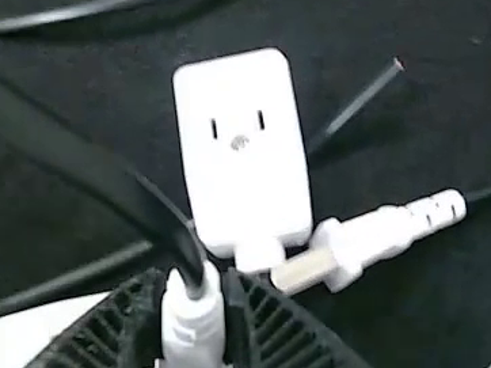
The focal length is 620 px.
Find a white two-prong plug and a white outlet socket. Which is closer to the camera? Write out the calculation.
White two-prong plug: at (193, 356), depth ≈ 12.0 cm
White outlet socket: at (242, 152), depth ≈ 15.3 cm
Depths: 12.0 < 15.3
Answer: white two-prong plug
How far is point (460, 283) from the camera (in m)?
0.158
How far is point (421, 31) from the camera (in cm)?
18.4
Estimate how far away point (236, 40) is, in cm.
19.0
